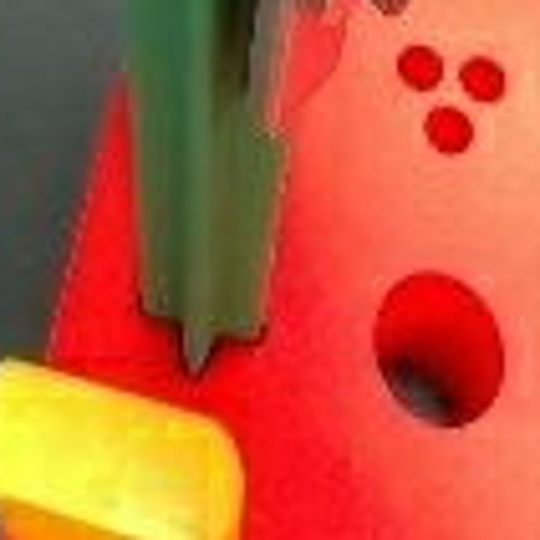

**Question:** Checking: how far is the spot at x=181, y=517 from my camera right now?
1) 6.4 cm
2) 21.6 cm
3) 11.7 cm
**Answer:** 3

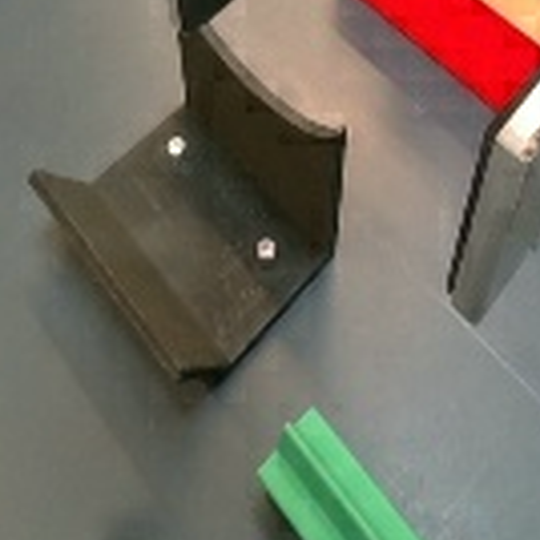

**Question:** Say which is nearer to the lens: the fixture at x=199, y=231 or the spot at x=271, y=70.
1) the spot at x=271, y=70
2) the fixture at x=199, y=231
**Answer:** 2

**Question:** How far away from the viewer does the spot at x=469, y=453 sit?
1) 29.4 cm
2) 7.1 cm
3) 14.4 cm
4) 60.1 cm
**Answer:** 1

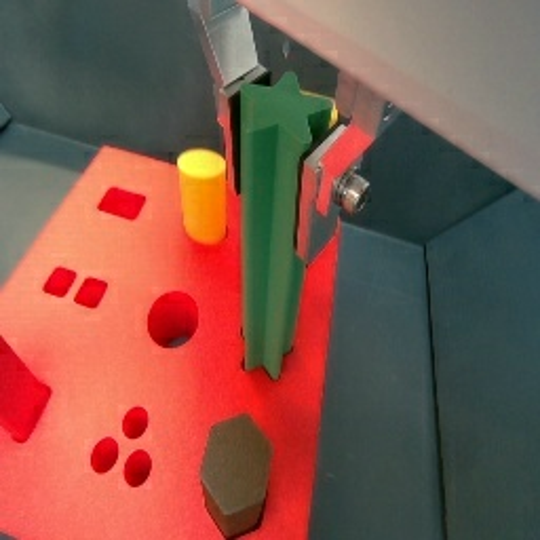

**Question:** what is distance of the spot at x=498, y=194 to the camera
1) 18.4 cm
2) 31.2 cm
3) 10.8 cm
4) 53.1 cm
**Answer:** 2

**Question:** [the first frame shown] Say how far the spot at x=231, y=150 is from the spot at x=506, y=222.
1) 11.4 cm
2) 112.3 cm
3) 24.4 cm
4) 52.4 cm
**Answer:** 1

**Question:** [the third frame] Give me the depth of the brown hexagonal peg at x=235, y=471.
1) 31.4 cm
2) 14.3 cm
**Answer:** 2

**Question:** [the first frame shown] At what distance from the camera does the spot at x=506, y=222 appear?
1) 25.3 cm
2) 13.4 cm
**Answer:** 1

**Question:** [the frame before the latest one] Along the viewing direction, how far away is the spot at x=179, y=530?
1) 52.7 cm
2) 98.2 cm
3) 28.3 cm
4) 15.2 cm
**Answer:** 3

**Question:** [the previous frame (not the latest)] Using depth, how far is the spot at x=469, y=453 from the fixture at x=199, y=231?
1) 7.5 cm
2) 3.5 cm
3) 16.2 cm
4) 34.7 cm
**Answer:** 3

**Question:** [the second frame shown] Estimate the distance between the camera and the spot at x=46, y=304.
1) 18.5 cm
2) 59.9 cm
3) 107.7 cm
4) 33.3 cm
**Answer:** 4

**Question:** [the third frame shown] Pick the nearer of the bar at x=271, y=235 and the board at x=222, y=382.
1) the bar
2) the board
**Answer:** 1

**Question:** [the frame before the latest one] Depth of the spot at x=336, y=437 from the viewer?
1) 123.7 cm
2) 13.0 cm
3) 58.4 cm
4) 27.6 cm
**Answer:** 4

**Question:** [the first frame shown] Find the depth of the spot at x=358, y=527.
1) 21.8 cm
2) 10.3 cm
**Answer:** 1

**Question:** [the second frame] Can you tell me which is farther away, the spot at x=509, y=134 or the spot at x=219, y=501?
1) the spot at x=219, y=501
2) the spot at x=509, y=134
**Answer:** 1

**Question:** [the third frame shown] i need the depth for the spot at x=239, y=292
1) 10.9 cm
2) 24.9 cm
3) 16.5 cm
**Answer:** 2

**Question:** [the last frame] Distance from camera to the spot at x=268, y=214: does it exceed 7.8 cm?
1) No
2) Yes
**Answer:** 2

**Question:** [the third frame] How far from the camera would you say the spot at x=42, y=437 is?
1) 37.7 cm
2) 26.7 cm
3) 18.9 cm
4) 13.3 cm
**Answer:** 3

